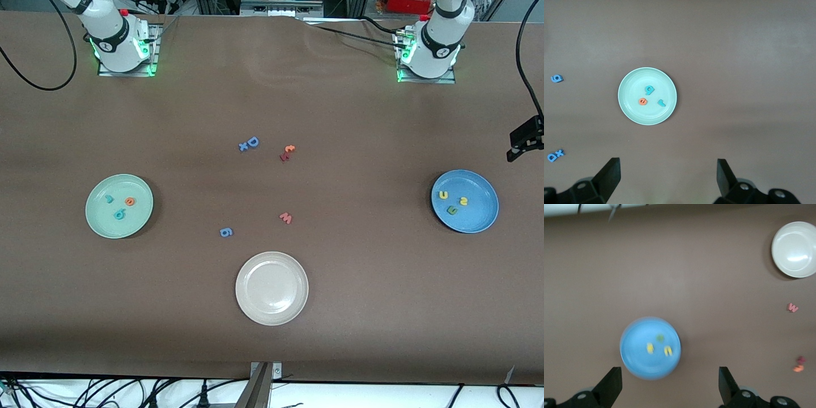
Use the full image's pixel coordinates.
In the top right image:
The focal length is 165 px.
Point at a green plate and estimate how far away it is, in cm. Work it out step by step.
Pixel: (646, 96)
Edges: (618, 96), (677, 96)
Apparent size = 677 - 618 = 59 px
Actual size ≈ 20.0 cm
Depth = focal length × actual size / apparent size = 165 × 20.0 / 59 = 55.9 cm
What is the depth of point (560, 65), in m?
0.558
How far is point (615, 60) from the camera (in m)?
0.557
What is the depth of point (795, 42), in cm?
54.9
